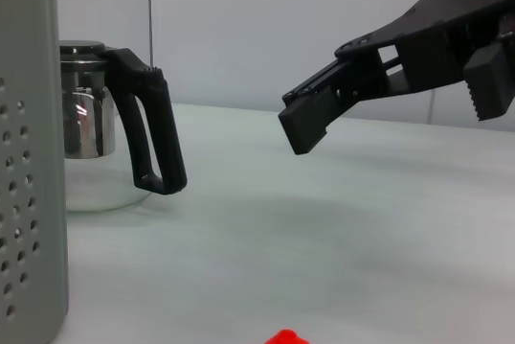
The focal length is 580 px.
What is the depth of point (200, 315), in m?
0.315
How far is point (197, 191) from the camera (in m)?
0.503
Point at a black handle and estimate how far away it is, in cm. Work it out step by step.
Location: (130, 80)
Edge pixels: (126, 49), (168, 193)
Size in pixels = √((168 − 126)² + (193 − 49)²) = 150 px
Real size ≈ 10.8 cm
Distance from the camera = focal length × real size / size in pixels = 580 × 10.8 / 150 = 41.8 cm
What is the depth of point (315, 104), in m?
0.305
